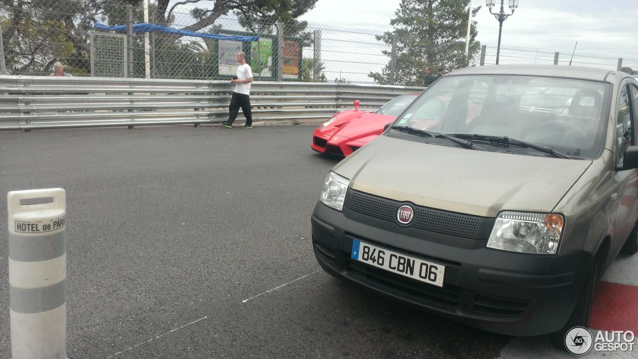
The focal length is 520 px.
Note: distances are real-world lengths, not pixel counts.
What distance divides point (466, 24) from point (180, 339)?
41377 mm

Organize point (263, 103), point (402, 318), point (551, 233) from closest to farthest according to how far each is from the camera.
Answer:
1. point (551, 233)
2. point (402, 318)
3. point (263, 103)

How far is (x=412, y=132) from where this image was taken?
367cm

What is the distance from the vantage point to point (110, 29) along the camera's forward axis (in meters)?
12.7

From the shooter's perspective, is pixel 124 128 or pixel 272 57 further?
pixel 272 57

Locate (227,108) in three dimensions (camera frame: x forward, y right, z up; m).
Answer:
(11.84, -2.10, 1.63)

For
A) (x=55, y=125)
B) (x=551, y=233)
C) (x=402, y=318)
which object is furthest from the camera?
(x=55, y=125)

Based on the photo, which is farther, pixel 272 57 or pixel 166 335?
pixel 272 57

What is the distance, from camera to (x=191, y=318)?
9.71 ft

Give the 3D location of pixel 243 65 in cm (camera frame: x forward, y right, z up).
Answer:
(1117, -164, 247)

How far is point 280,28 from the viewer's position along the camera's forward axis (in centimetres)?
1261

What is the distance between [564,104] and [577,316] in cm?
148

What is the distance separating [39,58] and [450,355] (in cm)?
1019

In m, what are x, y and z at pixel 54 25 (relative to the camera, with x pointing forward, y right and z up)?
(9.70, -4.99, 2.89)

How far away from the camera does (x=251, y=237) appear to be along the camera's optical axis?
4.40 m

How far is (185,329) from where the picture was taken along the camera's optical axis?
2836 mm

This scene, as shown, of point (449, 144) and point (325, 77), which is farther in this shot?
point (325, 77)

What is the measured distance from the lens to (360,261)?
2.82 m

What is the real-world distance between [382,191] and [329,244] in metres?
0.44

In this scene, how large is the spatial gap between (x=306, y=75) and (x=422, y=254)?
10.9 metres

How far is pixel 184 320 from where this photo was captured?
2939mm

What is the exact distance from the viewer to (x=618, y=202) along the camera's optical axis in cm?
317

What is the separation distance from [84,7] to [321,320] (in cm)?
1025
